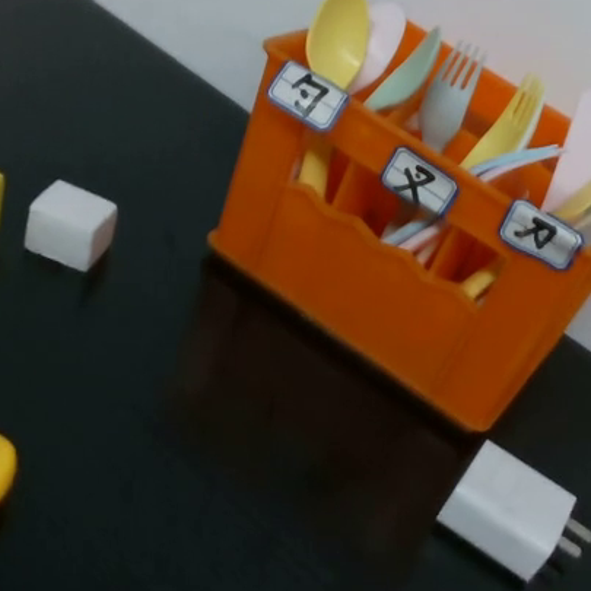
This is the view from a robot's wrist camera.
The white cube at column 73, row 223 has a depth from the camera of 0.453 meters.
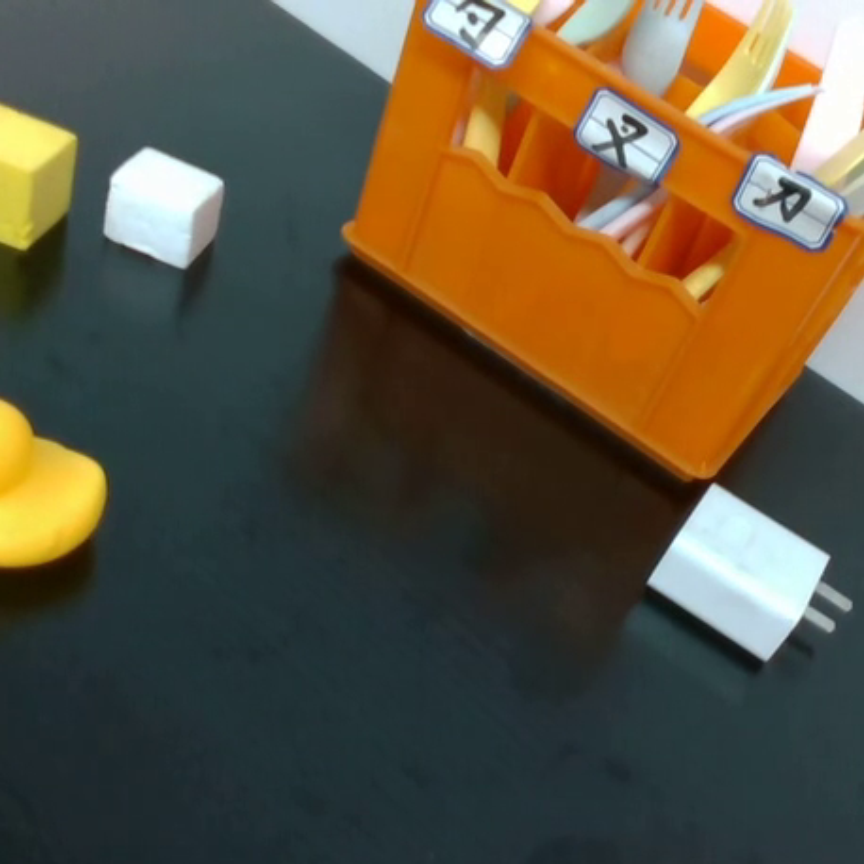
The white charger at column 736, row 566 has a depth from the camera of 0.403 meters.
